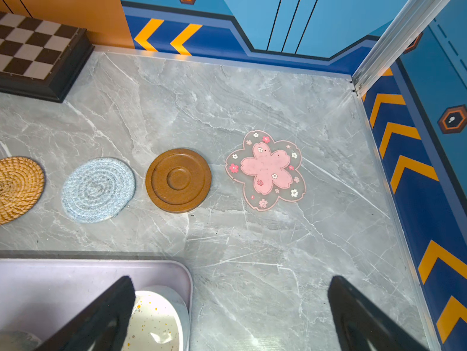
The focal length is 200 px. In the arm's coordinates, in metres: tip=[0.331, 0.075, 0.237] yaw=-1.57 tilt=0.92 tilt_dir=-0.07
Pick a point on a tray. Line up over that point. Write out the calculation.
Tray: pixel (29, 295)
Spot straight below the gripper: (217, 279)
Offset right in the picture ≈ -0.249 m
Offset up in the picture ≈ -0.020 m
Picture right, in the arm's axes = (cos(yaw), sin(yaw)) = (cos(-1.57), sin(-1.57)) = (0.001, -1.000)
Picture up, in the arm's axes = (-sin(yaw), cos(yaw)) = (1.000, 0.001)
Move = offset right × picture right + offset up × picture up = -0.249 × (0.001, -1.000) + (-0.020) × (1.000, 0.001) = (-0.020, 0.249) m
New position = tip + move = (0.331, 0.075) + (-0.020, 0.249) = (0.311, 0.324) m
Distance to move = √((-0.020)² + 0.249²) = 0.250 m
Lined up before the move (within 0.02 m)? 0.250 ≥ 0.02, so no
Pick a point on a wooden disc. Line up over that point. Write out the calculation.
Wooden disc: pixel (179, 175)
Spot straight below the gripper: (217, 279)
Offset right in the picture ≈ -0.075 m
Offset up in the picture ≈ 0.153 m
Picture right, in the arm's axes = (cos(yaw), sin(yaw)) = (cos(-1.57), sin(-1.57)) = (0.001, -1.000)
Picture up, in the arm's axes = (-sin(yaw), cos(yaw)) = (1.000, 0.001)
Move = offset right × picture right + offset up × picture up = -0.075 × (0.001, -1.000) + 0.153 × (1.000, 0.001) = (0.153, 0.075) m
New position = tip + move = (0.331, 0.075) + (0.153, 0.075) = (0.484, 0.150) m
Distance to move = √(0.153² + 0.075²) = 0.170 m
Lined up before the move (within 0.02 m)? 0.170 ≥ 0.02, so no
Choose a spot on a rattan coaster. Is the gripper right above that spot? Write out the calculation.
Rattan coaster: pixel (2, 191)
Spot straight below the gripper: (217, 279)
Offset right in the picture ≈ -0.339 m
Offset up in the picture ≈ 0.110 m
Picture right, in the arm's axes = (cos(yaw), sin(yaw)) = (cos(-1.57), sin(-1.57)) = (0.001, -1.000)
Picture up, in the arm's axes = (-sin(yaw), cos(yaw)) = (1.000, 0.001)
Move = offset right × picture right + offset up × picture up = -0.339 × (0.001, -1.000) + 0.110 × (1.000, 0.001) = (0.110, 0.339) m
New position = tip + move = (0.331, 0.075) + (0.110, 0.339) = (0.441, 0.414) m
Distance to move = √(0.110² + 0.339²) = 0.356 m
Lined up (within 0.02 m)? 0.356 ≥ 0.02, so no
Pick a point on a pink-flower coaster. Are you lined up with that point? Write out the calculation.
Pink-flower coaster: pixel (264, 165)
Spot straight below the gripper: (217, 279)
Offset right in the picture ≈ 0.081 m
Offset up in the picture ≈ 0.184 m
Picture right, in the arm's axes = (cos(yaw), sin(yaw)) = (cos(-1.57), sin(-1.57)) = (0.001, -1.000)
Picture up, in the arm's axes = (-sin(yaw), cos(yaw)) = (1.000, 0.001)
Move = offset right × picture right + offset up × picture up = 0.081 × (0.001, -1.000) + 0.184 × (1.000, 0.001) = (0.184, -0.081) m
New position = tip + move = (0.331, 0.075) + (0.184, -0.081) = (0.515, -0.006) m
Distance to move = √(0.184² + (-0.081)²) = 0.201 m
Lined up (within 0.02 m)? 0.201 ≥ 0.02, so no
